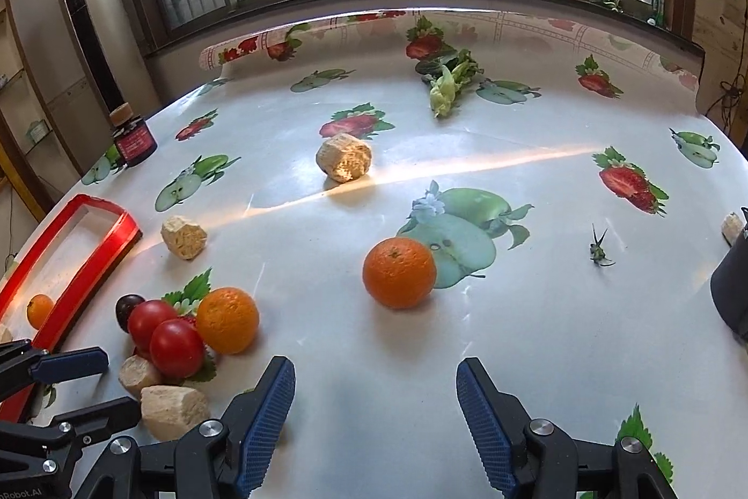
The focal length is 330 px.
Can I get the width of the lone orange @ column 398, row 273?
0.037 meters
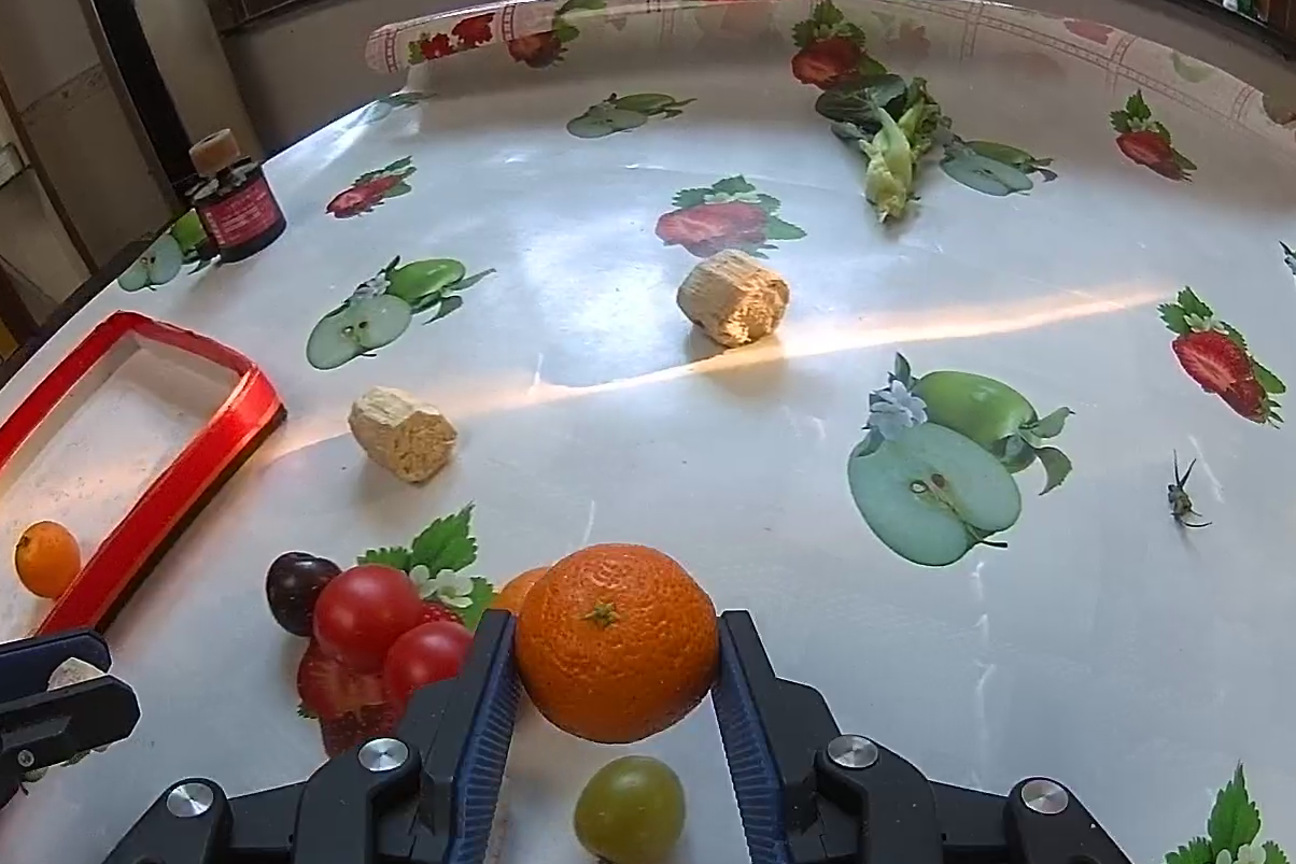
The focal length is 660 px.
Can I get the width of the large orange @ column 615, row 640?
0.036 meters
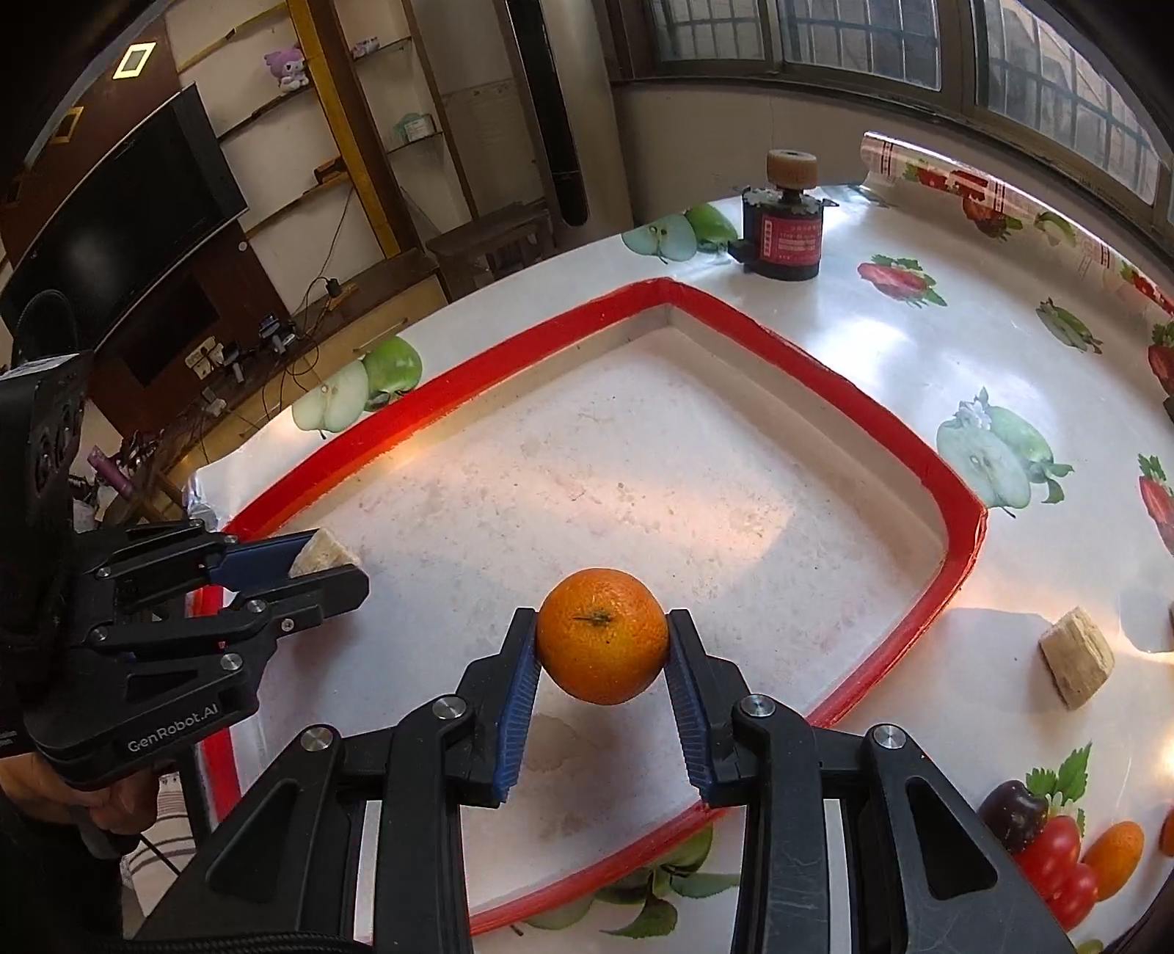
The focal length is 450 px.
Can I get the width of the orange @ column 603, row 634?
0.034 meters
